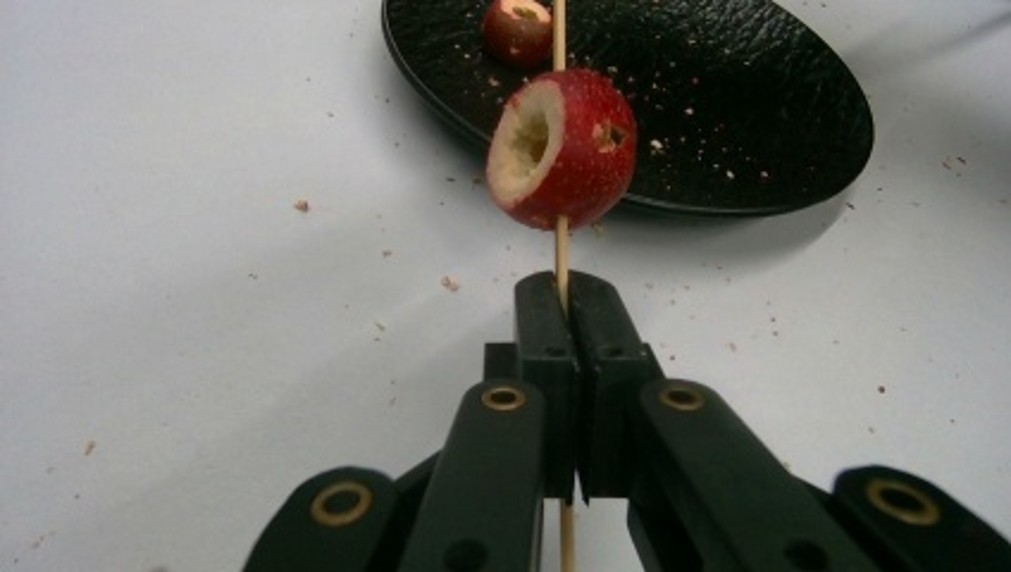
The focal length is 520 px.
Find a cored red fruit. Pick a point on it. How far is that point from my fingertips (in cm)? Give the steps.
Where the fingertips would meet: at (550, 320), depth ≈ 11.4 cm
Cored red fruit: at (563, 148), depth ≈ 8.3 cm
Ahead = object depth - fingertip depth = 8.3 - 11.4 = -3.1 cm
Right of the fingertips ≈ 0.0 cm
Down from the fingertips ≈ -2.9 cm
Distance = √(ahead² + right² + down²) = √((-3.1)² + 0.0² + (-2.9)²) = 4.2 cm
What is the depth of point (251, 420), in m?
0.123
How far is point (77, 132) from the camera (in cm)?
16.7
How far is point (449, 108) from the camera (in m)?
0.168
